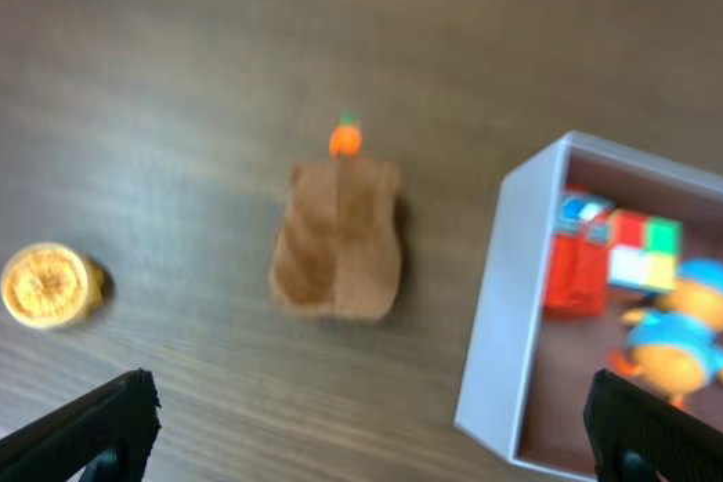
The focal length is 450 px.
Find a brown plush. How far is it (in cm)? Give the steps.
Pixel: (335, 274)
Edge pixels: (331, 313), (343, 160)
Span in pixels = sqrt((343 - 331)^2 + (313 - 160)^2) = 153 px
True span: about 9.0 cm
Depth = focal length * true span / span in pixels = 450 * 9.0 / 153 = 26.5 cm
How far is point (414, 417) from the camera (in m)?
0.32
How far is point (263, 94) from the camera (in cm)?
34.8
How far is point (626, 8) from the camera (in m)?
0.41
